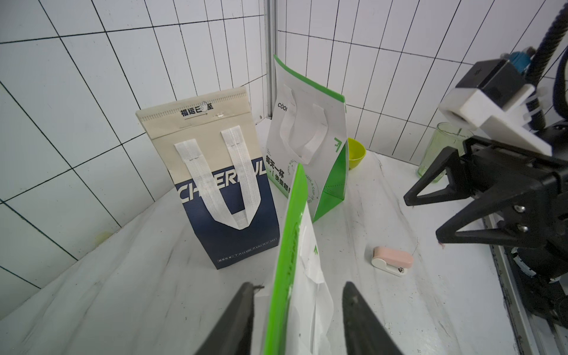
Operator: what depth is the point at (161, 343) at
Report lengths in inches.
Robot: 10.8 in
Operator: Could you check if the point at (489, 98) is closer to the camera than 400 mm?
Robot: yes
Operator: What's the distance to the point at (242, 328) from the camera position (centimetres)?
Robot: 7.2 cm
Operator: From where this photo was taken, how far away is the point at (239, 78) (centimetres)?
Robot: 61.2 cm
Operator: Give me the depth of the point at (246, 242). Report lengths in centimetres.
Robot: 33.4 cm
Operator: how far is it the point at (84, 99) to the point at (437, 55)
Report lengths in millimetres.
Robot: 751 mm
